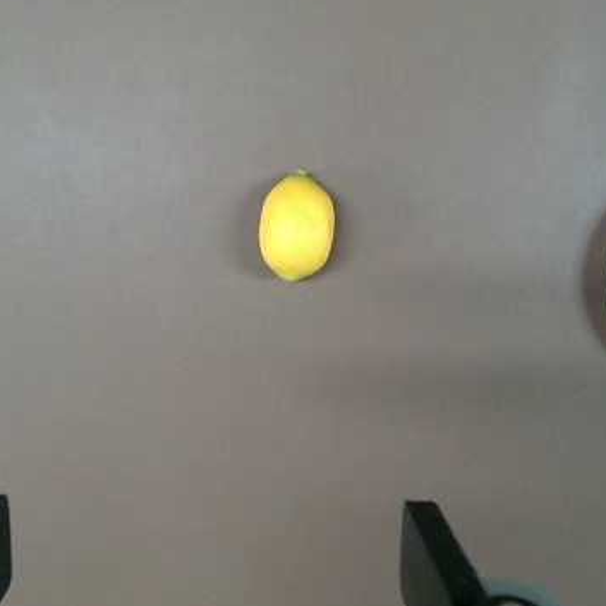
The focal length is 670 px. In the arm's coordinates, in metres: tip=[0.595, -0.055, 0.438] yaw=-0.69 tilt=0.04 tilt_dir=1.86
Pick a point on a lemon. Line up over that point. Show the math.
Lemon: at (299, 210)
Spot straight below the gripper: (255, 318)
Gap right in the image: about 0.038 m
Gap up in the image: about 0.095 m
Image right, in the arm's axes = (cos(yaw), sin(yaw)) = (cos(-0.69), sin(-0.69)) = (0.771, -0.637)
Image up, in the arm's axes = (-sin(yaw), cos(yaw)) = (0.637, 0.771)
Move = gap right * image right + gap up * image up = 0.038 * (0.771, -0.637) + 0.095 * (0.637, 0.771) = (0.090, 0.049) m
Goal = tip + move = (0.595, -0.055) + (0.090, 0.049) = (0.685, -0.006) m
Length of the move = sqrt(0.090^2 + 0.049^2) = 0.102 m
Already lined up (within 0.02 m)? 0.102 >= 0.02, so no
